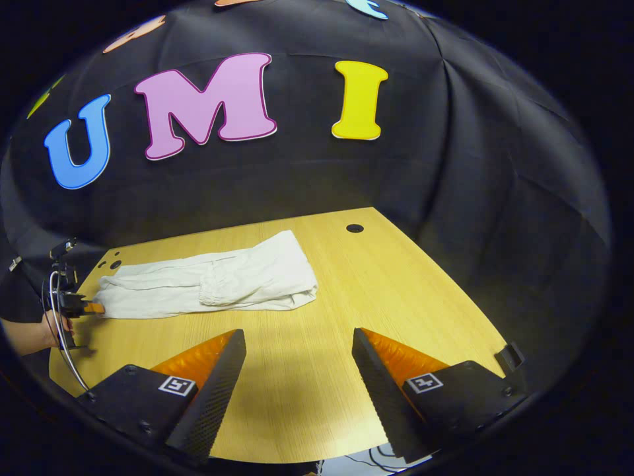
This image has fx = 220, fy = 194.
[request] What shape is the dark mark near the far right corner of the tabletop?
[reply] It is a round, slightly flattened oval.
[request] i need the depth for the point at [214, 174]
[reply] 52.1cm
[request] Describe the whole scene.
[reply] A folded whitish cloth item lies on a light wooden table, with a gripper's two jaws reaching in from the bottom of the view. A hand holds another device at the left edge of the table. Behind the table is a black fabric backdrop decorated with large colourful letters.
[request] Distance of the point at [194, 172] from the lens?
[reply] 49.2cm
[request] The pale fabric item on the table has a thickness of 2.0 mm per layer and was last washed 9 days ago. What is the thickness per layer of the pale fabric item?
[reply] The thickness per layer is 2.0 mm.
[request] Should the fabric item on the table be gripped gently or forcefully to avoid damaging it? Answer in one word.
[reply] Gently
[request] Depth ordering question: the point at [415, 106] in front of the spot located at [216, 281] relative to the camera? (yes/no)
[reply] no
